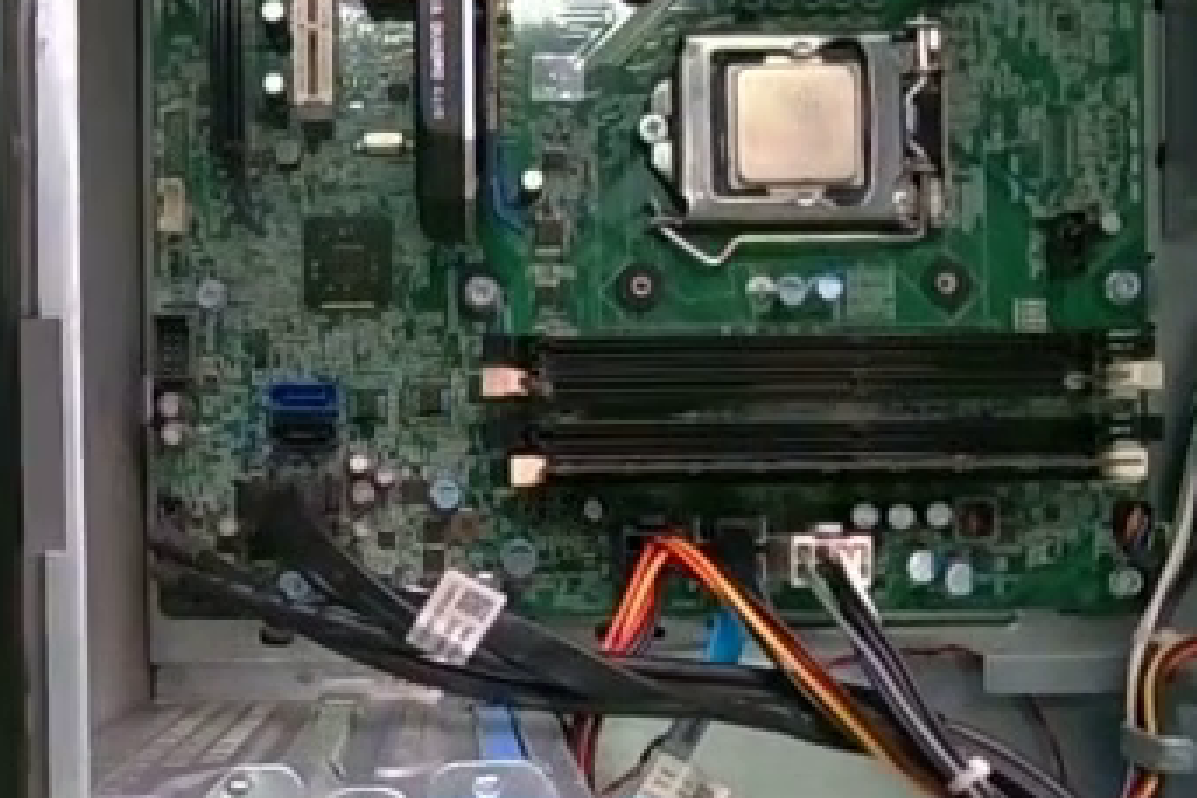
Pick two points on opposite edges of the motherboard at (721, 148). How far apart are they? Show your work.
Real size ≈ 24.4 cm
Edges: (152, 148), (1149, 148)
Size in the image = 1149 − 152 = 997 px
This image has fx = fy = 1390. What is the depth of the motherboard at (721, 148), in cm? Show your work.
Depth = focal length × real size / size in the image = 1390 × 24.4 / 997 = 34.0 cm
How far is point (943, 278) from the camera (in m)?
0.337
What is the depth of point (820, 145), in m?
0.332
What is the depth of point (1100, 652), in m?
0.345
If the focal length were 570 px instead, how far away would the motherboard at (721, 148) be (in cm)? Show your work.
Depth = focal length × real size / size in the image = 570 × 24.4 / 997 = 13.9 cm
